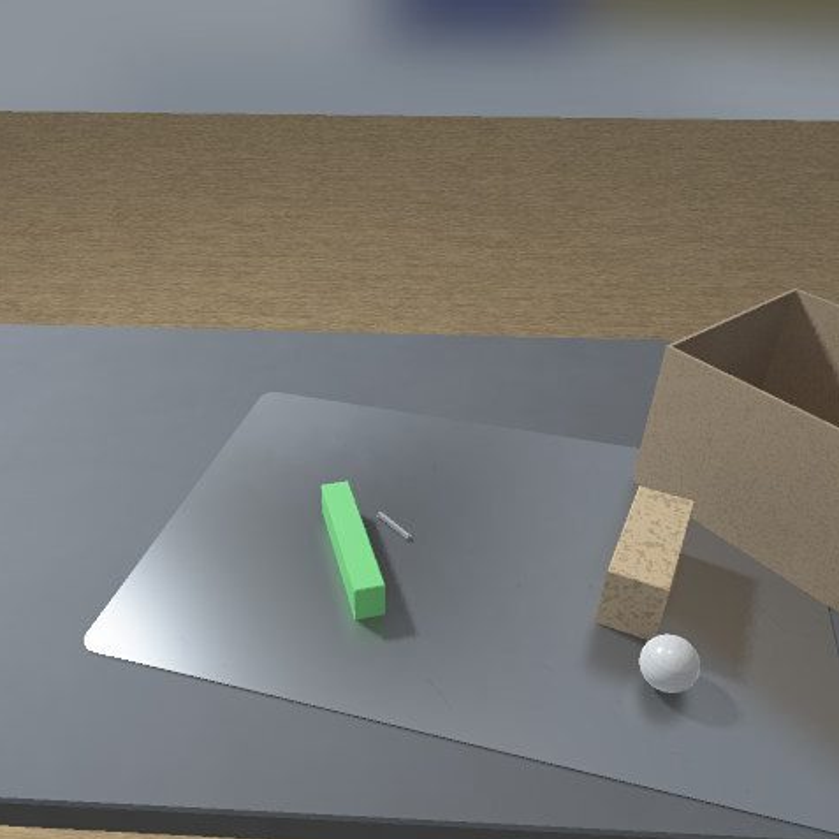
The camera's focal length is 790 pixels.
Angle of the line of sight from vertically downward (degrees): 56°
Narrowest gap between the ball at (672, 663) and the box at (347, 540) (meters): 0.16 metres
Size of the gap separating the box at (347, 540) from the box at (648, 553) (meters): 0.13 metres
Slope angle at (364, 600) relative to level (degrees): 90°
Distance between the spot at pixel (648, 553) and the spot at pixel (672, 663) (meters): 0.07 metres
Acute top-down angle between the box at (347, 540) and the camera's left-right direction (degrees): 73°
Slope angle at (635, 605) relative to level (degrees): 90°
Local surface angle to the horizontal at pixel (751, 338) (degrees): 90°
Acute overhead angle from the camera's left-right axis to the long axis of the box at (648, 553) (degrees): 66°
